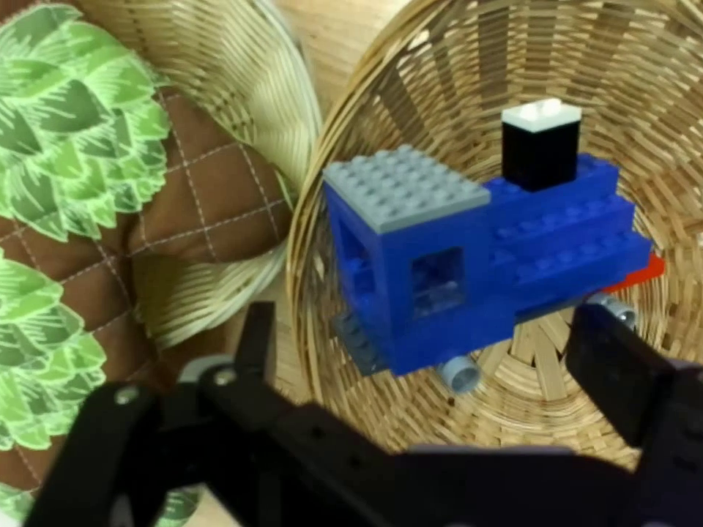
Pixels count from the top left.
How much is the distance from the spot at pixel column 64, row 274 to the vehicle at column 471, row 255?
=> Roughly 14.0 centimetres.
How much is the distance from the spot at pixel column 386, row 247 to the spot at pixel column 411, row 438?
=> Roughly 11.6 centimetres.
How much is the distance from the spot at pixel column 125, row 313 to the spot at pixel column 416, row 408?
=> Roughly 12.5 centimetres.
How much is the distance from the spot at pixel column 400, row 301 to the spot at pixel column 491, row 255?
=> Roughly 3.0 centimetres.
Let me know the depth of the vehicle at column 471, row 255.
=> Roughly 15.2 centimetres from the viewpoint.
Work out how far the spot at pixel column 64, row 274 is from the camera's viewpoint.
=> The depth is 18.6 centimetres.
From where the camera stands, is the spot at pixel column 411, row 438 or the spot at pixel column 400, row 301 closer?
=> The spot at pixel column 400, row 301, by the look of it.
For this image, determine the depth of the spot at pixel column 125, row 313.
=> Looks like 19.2 centimetres.
